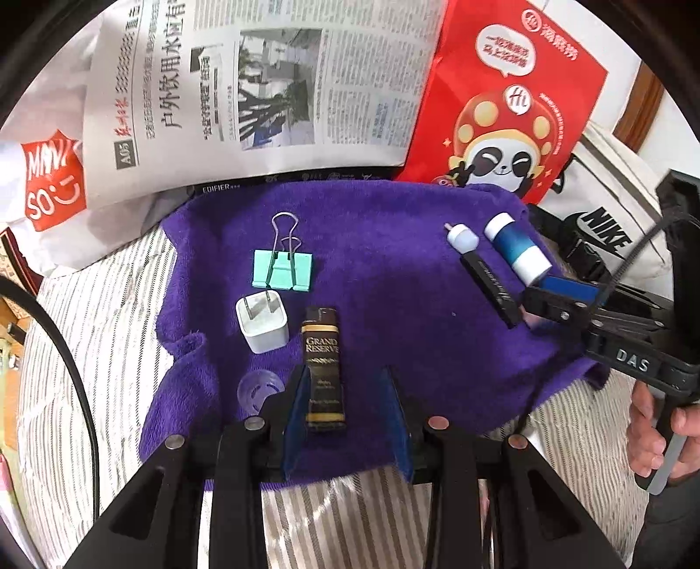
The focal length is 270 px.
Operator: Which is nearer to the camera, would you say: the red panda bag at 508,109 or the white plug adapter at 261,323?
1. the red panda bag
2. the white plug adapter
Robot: 2
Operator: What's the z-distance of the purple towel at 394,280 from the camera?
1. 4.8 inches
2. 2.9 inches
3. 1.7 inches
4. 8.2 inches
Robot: 4
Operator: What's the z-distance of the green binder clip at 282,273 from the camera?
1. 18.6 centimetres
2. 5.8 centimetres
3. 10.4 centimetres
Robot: 1
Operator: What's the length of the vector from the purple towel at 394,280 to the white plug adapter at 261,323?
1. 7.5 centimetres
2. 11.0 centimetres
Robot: 2
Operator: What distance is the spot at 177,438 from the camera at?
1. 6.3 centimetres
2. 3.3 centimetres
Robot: 1
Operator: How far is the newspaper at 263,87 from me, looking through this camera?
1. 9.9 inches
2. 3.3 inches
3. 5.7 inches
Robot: 3
